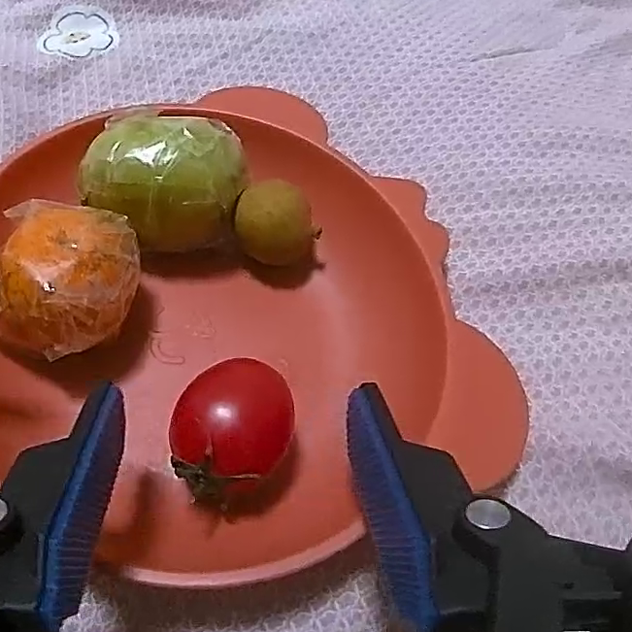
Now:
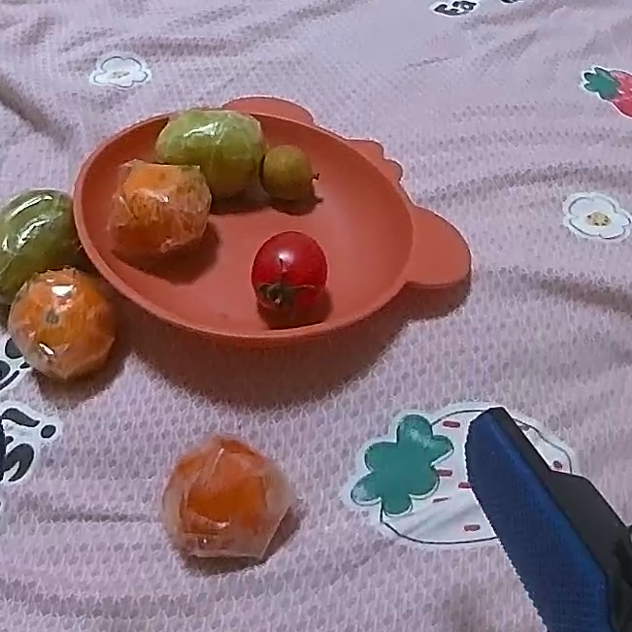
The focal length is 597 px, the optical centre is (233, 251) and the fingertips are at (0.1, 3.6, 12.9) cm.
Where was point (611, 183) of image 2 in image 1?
out of view
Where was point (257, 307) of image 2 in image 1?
[177, 478]
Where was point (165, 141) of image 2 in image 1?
[89, 164]
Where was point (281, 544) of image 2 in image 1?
out of view
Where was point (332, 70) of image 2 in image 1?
[370, 51]
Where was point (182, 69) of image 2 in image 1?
[161, 34]
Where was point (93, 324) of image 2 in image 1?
out of view
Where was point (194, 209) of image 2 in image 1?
[100, 299]
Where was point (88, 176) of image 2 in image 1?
out of view
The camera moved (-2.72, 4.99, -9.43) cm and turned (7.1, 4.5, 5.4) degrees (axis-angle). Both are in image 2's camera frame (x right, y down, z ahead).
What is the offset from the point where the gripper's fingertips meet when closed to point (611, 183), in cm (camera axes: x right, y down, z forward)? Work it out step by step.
Same point in image 1: out of view, so can't triangulate
Estimated depth ≈ 25.3 cm
Right of the camera ≈ 18.8 cm
Down from the camera ≈ -3.4 cm
From the fingertips = (right, down, depth) - fingertips = (18.8, -3.4, 25.3) - (0.1, 3.6, 12.9) = (18.7, -7.0, 12.4) cm
Would closing now pinch that exact spot? no
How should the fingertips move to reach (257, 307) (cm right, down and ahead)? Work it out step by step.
Same point in image 1: (177, 478)
Lens distortion: noticeable, but triangulation still works here
With the camera's turn undone = (177, 478) rotated by (-7.1, -4.5, -5.4) degrees = (151, 577)
Shift in y = 577 - 307 = 270 px
Pixels from centre = 577 - 251 = 326 px
Depth = (focal length × move down - pixels from centre × move ahead) / shift = (597 × 4.99 - 326 × (-9.43)) / 270 = (2979.03 - (-3074.18)) / 270 = 6053.21 / 270 = 22.4 cm
Right of the camera = (x - centre x) × depth / focal length = (257 - 233) × 22.4 / 597 = 0.9 cm
Down from the camera = (y - centre y) × depth / focal length = (307 - 251) × 22.4 / 597 = 2.1 cm
From the fingertips = (right, down, depth) - fingertips = (0.9, 2.1, 22.4) - (0.1, 3.6, 12.9) = (0.8, -1.5, 9.5) cm
Would closing now pinch that exact spot? no
